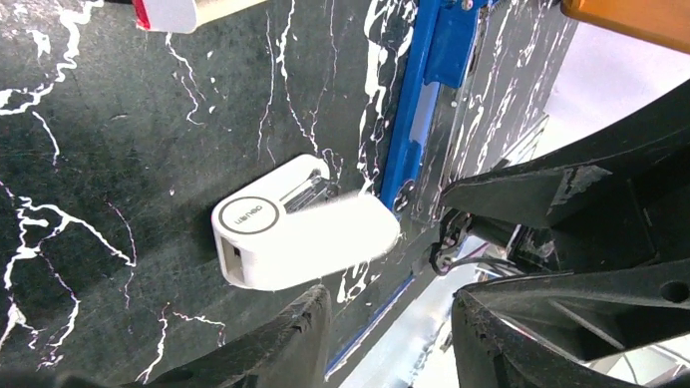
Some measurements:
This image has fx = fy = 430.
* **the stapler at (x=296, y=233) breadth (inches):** 2.4
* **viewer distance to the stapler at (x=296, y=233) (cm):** 15.8
